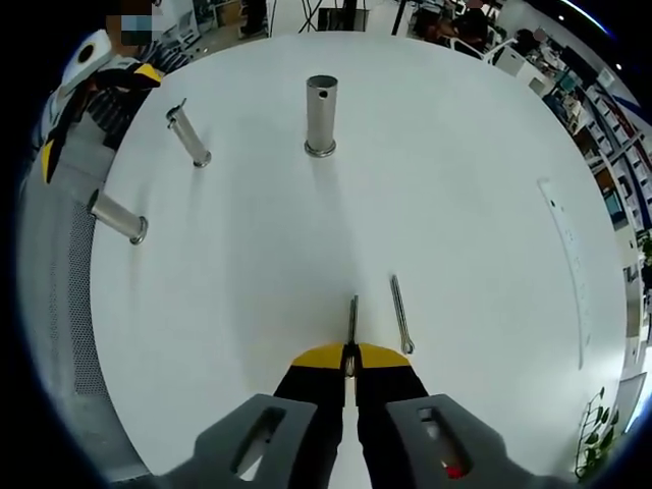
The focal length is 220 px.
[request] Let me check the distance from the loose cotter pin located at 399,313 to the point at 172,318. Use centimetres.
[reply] 16.2 cm
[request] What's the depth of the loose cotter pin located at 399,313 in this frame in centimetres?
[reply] 13.3 cm
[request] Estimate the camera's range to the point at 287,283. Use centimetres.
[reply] 13.3 cm
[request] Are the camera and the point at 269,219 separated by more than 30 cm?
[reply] No
